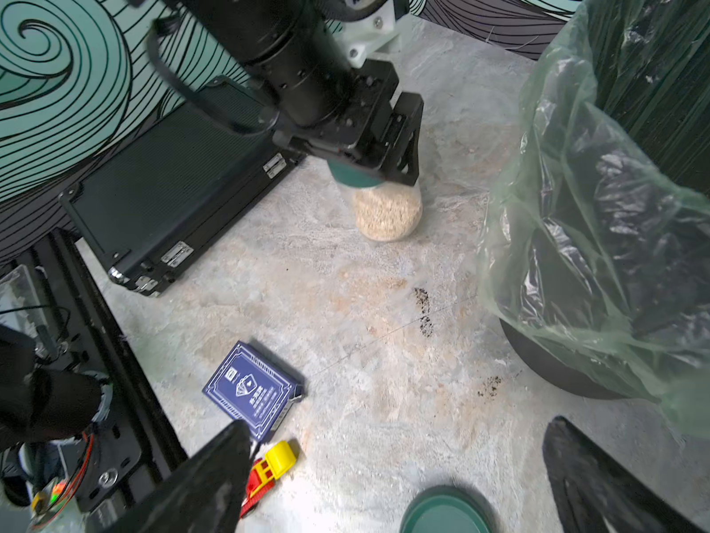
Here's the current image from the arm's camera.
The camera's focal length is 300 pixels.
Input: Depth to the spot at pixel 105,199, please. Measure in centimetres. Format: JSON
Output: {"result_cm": 45.8}
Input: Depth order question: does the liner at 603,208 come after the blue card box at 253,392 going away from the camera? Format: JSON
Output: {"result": false}
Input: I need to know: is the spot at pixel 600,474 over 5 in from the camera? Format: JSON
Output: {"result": false}
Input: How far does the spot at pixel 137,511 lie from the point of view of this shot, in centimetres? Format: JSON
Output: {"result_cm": 7.0}
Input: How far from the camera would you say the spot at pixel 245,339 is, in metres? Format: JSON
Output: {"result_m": 0.379}
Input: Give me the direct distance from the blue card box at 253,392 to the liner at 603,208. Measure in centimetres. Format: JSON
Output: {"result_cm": 33.2}
